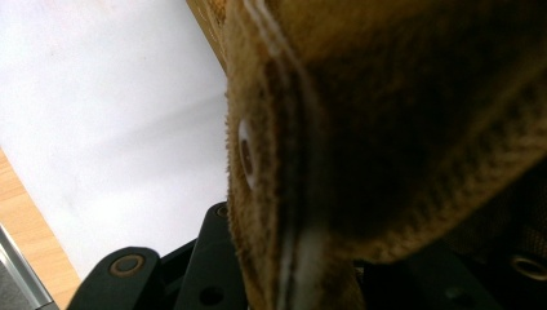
what is distance of the point at [75, 165] to the camera 17.3 centimeters
How far does the point at [81, 60] lie from the point of view of this shot? 15.8 centimeters
Between the point at [81, 60] and the point at [185, 52], how far is it? 5.9 centimeters
What's the camera depth reading for the point at [161, 105]? 16.7 centimeters
Estimate how far from the lens the point at [107, 125] is. 16.8 centimeters
What distance is the point at [198, 40] from the camera at? 15.9 centimeters
